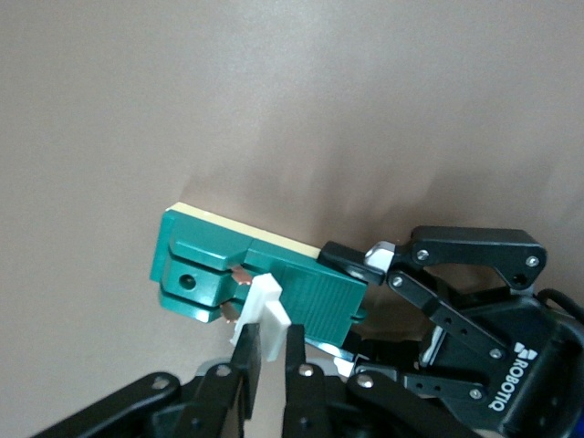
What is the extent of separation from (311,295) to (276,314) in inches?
1.59

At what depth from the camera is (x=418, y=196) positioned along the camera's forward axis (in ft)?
0.648

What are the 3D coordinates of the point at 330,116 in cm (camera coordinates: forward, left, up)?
(19.0, -2.0, 5.6)

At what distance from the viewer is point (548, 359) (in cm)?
16.6

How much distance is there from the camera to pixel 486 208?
0.643ft

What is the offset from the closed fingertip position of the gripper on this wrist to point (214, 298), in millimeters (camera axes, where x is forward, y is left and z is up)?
(13, 29, 20)

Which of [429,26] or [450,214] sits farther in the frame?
[450,214]

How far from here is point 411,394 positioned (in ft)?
0.340

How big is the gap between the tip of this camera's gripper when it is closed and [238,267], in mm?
43

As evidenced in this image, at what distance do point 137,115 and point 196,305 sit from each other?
11.1 cm

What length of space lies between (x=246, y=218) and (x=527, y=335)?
0.513 feet

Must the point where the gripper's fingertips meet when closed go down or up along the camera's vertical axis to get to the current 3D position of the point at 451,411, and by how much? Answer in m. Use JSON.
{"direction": "down", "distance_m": 0.044}

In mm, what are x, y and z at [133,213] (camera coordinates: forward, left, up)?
(214, 98, 4)

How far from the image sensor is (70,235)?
22.2cm

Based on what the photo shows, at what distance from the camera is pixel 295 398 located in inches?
3.96

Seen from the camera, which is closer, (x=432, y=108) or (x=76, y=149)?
(x=432, y=108)

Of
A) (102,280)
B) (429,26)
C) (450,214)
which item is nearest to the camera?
(429,26)

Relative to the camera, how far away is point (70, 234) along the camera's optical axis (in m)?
0.222

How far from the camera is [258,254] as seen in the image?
7.30 inches

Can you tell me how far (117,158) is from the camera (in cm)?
20.6

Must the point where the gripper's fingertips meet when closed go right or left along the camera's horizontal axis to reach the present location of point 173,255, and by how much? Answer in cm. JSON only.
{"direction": "left", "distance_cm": 4.9}

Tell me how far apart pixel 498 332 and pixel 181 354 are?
0.634 feet

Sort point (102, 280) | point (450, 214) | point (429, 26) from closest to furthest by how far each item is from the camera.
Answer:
point (429, 26)
point (450, 214)
point (102, 280)

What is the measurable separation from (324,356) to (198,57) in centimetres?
19.4

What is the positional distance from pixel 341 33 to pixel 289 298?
0.141 metres

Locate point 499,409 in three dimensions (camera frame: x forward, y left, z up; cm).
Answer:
(17.9, -10.5, -9.7)
